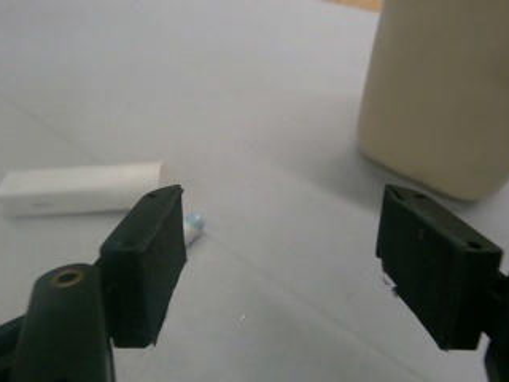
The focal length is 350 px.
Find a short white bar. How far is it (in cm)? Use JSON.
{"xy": [80, 190], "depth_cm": 17.7}
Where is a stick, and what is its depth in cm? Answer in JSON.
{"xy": [193, 231], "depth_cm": 17.2}
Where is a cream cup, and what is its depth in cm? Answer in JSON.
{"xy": [473, 96], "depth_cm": 14.5}
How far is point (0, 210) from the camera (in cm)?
19.6
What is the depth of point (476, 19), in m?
0.128
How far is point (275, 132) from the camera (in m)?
0.231
